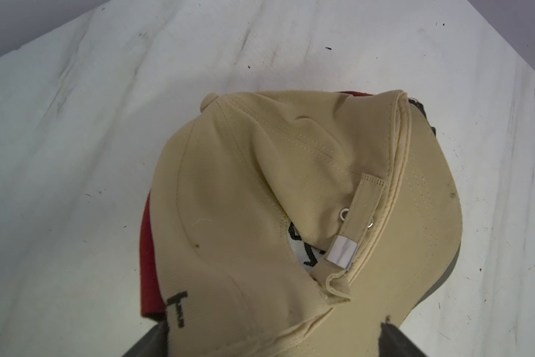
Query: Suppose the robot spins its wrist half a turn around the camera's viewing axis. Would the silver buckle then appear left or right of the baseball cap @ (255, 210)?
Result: Left
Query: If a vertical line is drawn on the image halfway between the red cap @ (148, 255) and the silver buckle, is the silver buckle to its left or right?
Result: Right
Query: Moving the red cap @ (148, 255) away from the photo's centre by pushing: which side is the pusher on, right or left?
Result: Right
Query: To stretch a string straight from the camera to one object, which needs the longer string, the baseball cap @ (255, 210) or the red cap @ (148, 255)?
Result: The baseball cap
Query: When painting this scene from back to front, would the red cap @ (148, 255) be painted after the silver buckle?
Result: Yes
